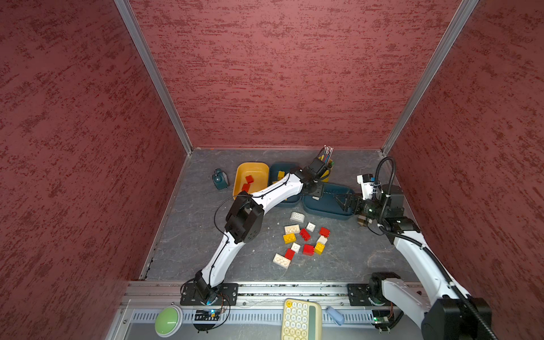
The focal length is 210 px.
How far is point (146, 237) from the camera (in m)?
0.888
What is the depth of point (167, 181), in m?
1.045
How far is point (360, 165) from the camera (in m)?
1.174
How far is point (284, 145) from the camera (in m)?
1.267
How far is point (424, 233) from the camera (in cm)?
95.5
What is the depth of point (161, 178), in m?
0.990
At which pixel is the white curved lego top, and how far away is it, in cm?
(295, 216), 94.4 cm
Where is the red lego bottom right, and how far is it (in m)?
(307, 249), 0.861 m
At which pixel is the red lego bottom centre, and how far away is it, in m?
(289, 254), 0.840 m
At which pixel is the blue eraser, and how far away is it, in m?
(334, 313), 0.695 m
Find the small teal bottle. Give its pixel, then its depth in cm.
(220, 179), 99.8 cm
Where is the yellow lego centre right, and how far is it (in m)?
(290, 238), 0.890 m
